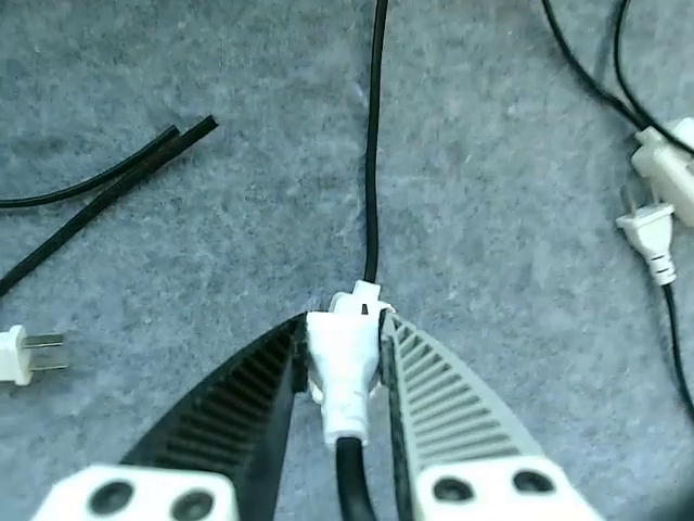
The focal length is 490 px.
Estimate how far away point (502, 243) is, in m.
0.24
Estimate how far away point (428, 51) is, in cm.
22.8
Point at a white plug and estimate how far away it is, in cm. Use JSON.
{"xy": [343, 335], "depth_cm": 13.4}
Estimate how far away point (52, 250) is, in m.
0.21
